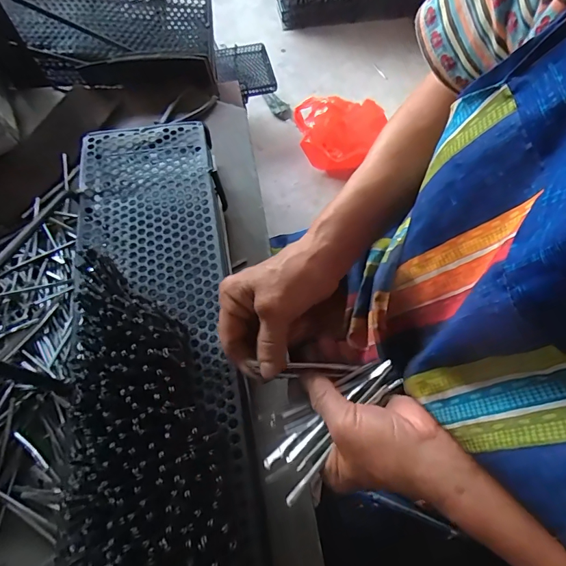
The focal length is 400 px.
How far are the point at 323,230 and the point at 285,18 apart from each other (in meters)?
1.641

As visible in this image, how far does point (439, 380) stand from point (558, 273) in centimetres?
11.9

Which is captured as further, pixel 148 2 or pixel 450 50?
pixel 148 2

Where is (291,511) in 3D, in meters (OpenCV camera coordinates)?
(0.010, 0.213, 0.391)

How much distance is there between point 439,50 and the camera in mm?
292

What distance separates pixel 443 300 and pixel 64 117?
0.621 meters

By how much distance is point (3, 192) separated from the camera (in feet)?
1.840

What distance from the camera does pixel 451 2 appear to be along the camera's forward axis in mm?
268

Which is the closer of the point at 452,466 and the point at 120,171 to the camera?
the point at 452,466

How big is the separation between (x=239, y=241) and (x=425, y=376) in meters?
0.331

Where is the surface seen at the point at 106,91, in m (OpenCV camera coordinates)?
(-0.286, -0.314, 0.652)

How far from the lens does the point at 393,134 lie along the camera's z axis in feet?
1.082

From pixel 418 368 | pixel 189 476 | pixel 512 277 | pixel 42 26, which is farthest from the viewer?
pixel 42 26

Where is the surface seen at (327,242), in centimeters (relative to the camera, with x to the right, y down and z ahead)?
(3.5, -3.2, 30.4)

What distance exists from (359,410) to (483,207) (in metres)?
0.158

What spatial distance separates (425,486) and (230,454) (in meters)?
0.159

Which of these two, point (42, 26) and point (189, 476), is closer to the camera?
point (189, 476)

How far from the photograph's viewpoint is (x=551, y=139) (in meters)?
0.187

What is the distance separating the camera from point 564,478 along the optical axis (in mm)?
187

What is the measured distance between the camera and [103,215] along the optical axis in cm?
45.1

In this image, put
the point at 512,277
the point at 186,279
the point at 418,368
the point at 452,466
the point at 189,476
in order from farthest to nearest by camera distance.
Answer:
1. the point at 186,279
2. the point at 189,476
3. the point at 418,368
4. the point at 452,466
5. the point at 512,277

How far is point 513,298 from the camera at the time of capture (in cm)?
17.6

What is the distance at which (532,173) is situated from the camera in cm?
20.4
